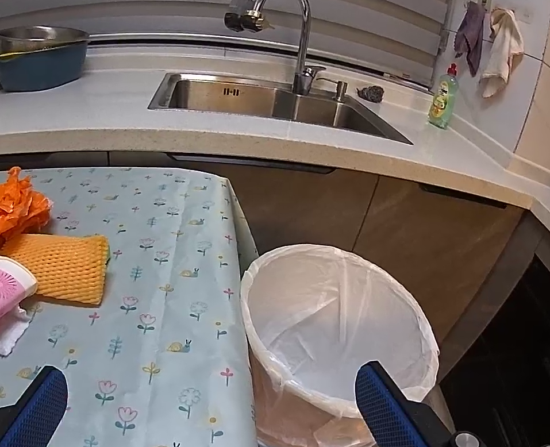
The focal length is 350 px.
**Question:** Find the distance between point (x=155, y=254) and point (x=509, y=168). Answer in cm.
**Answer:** Straight line: 99.1 cm.

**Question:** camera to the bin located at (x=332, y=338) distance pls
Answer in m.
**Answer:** 0.538 m, roughly.

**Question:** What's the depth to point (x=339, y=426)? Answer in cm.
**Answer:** Somewhere near 29.8 cm.

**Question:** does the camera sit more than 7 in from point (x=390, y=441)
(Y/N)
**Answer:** N

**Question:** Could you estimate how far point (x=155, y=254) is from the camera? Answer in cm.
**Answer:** It's roughly 38.7 cm from the lens.

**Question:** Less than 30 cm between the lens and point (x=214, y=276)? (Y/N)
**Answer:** N

